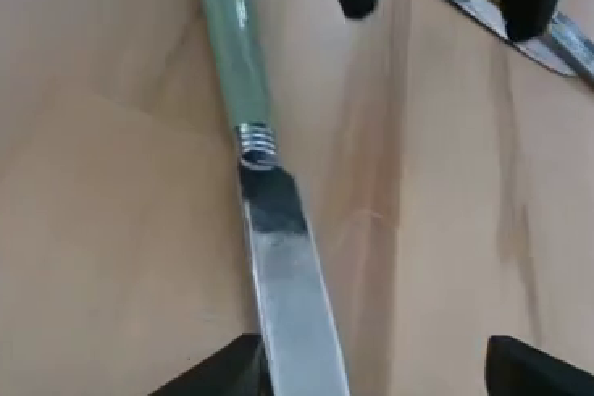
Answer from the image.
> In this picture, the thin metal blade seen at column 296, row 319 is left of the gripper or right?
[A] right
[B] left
[B]
